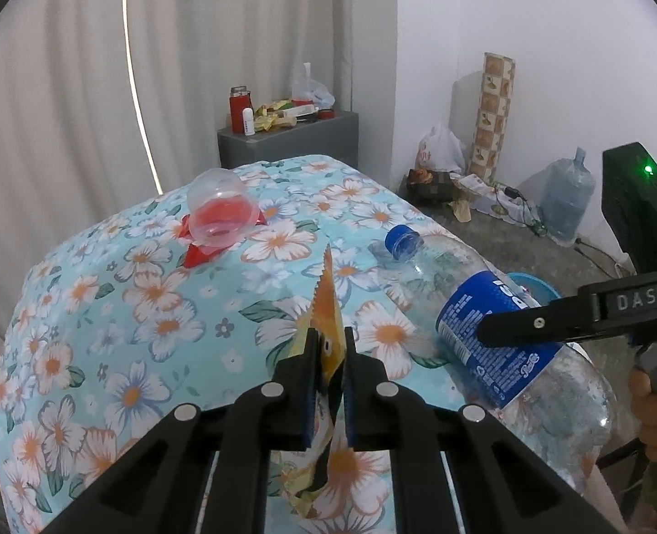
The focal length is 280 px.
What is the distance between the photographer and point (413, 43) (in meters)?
0.928

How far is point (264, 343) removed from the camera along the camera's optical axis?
192mm

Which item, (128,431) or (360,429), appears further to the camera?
(128,431)

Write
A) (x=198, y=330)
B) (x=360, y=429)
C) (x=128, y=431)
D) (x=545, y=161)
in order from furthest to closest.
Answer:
1. (x=545, y=161)
2. (x=198, y=330)
3. (x=128, y=431)
4. (x=360, y=429)

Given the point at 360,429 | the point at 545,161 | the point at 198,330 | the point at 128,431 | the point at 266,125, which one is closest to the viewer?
the point at 360,429

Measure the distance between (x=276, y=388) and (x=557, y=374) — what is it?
22.8 cm

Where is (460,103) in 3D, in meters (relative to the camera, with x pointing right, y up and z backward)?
(0.778, 0.966, -1.313)

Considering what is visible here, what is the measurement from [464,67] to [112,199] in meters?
1.871

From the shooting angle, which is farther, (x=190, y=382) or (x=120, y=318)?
(x=120, y=318)

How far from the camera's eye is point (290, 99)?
3.698 feet

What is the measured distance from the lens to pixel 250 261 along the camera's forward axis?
0.261m

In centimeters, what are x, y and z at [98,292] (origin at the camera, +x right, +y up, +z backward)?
(-25.5, -2.7, -23.1)

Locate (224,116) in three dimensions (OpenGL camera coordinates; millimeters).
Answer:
(-435, 631, -995)

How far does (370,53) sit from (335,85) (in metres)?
0.304

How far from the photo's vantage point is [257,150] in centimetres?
86.2

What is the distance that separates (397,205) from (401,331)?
20.1 cm

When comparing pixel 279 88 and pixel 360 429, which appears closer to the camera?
pixel 360 429

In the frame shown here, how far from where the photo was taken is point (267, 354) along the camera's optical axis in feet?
0.609

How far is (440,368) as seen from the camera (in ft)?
0.569

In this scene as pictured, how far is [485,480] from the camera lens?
0.040 metres

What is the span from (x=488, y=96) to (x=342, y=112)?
2.413 ft

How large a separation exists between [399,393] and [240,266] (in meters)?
0.214

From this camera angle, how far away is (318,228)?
0.301 meters
